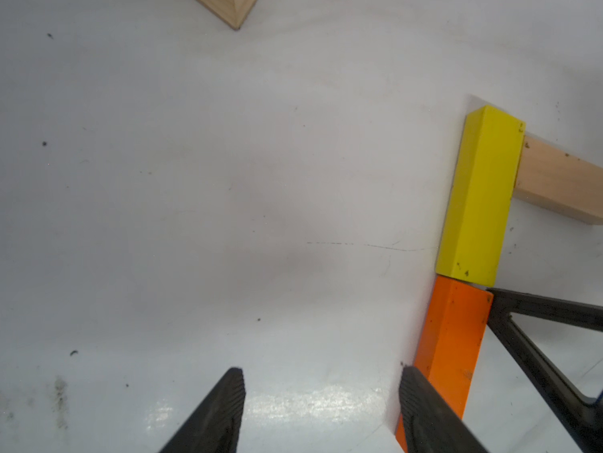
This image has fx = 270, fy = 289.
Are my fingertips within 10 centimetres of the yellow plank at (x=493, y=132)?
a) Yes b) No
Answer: b
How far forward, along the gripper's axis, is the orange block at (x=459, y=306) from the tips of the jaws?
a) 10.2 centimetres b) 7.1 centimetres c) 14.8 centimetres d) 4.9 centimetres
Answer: d
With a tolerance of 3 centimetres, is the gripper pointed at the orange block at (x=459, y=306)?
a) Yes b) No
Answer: b
